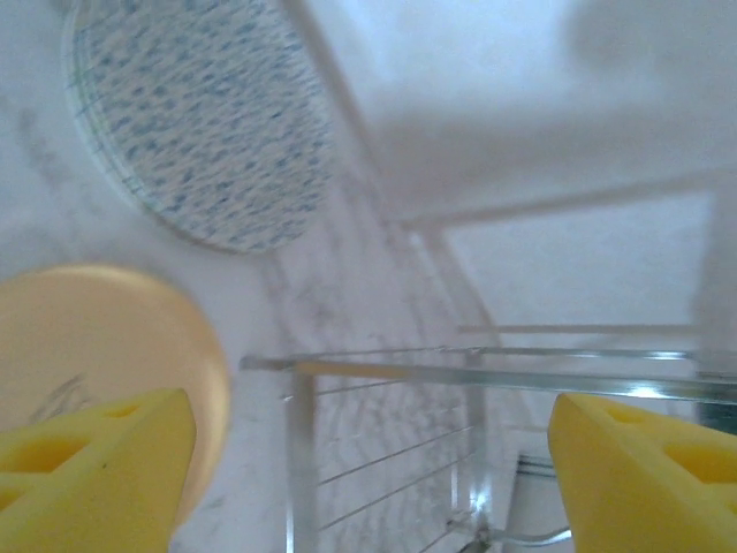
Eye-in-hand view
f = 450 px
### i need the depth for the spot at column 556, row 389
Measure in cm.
~25.3 cm.

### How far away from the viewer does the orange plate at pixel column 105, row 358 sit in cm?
~29.7 cm.

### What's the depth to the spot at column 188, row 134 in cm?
~36.2 cm.

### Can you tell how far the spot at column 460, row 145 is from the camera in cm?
~53.5 cm.

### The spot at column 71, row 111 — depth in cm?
~30.5 cm.

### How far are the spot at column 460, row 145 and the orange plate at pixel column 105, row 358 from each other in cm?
~42.6 cm.

